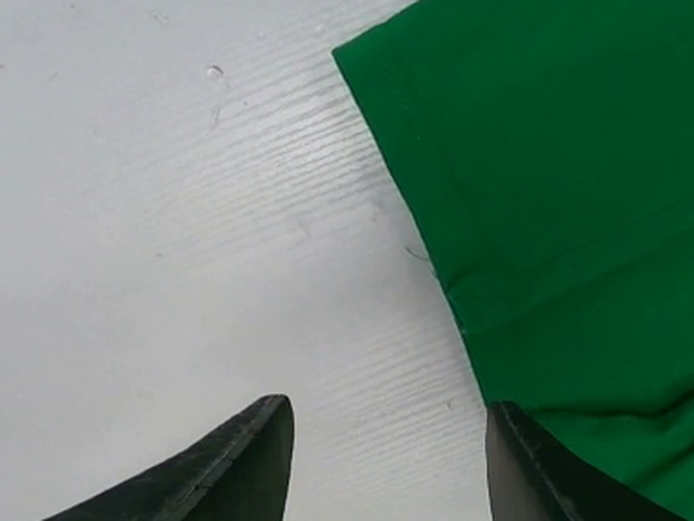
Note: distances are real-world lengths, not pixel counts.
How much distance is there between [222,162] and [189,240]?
33 millimetres

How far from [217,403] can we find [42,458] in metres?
0.08

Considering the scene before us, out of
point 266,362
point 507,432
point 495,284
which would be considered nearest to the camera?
point 507,432

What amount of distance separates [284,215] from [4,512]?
7.30 inches

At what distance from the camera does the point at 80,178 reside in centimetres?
28.5

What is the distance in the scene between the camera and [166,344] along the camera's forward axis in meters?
0.29

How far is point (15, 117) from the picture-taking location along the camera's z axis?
0.28 meters

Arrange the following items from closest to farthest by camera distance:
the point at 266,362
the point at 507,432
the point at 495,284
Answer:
the point at 507,432 → the point at 495,284 → the point at 266,362

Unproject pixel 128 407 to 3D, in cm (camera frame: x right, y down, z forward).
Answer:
(-9.0, 6.1, 29.8)

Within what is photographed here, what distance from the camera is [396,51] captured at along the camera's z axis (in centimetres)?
25.8

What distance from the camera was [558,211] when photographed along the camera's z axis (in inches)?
10.15

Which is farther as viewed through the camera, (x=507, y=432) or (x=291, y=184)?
(x=291, y=184)

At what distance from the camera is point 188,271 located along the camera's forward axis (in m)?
0.28

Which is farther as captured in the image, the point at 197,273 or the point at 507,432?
the point at 197,273

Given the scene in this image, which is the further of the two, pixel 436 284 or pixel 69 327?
pixel 69 327

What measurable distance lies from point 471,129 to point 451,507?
0.15 meters

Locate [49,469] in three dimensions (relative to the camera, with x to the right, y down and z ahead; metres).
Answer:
(-0.127, 0.090, 0.309)

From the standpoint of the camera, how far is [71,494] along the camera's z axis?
1.015 ft

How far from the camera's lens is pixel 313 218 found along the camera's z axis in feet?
0.90

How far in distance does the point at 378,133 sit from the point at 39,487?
0.21m

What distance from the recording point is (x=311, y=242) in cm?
27.5

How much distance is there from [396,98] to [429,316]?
0.08m

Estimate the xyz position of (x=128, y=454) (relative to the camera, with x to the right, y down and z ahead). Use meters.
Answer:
(-0.092, 0.082, 0.302)
